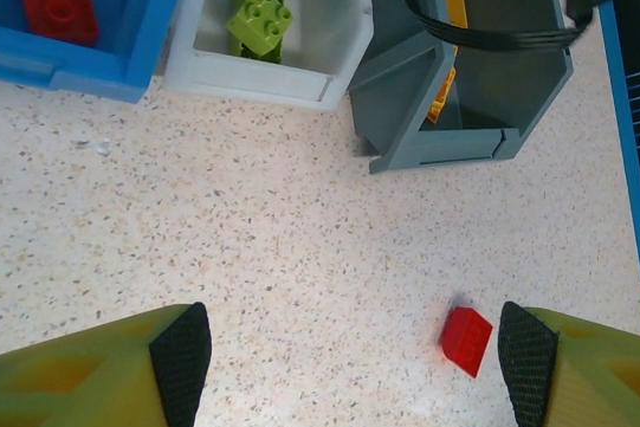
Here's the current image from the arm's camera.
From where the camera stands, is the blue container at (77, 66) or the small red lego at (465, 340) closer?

the blue container

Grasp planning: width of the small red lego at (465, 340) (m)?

0.038 meters

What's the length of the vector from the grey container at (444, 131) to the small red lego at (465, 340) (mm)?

175 millimeters

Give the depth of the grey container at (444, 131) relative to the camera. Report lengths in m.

0.355 meters

